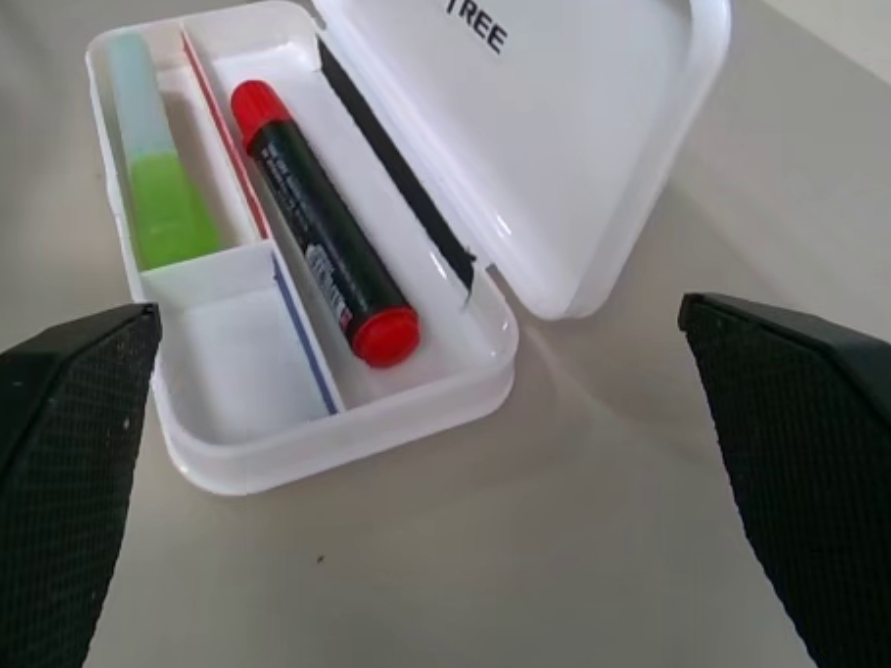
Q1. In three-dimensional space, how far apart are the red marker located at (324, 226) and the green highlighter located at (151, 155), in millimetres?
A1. 53 millimetres

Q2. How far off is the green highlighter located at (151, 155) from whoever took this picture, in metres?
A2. 0.21 metres

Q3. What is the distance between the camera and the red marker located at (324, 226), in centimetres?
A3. 19 centimetres

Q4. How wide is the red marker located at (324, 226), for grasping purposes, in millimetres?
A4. 15 millimetres

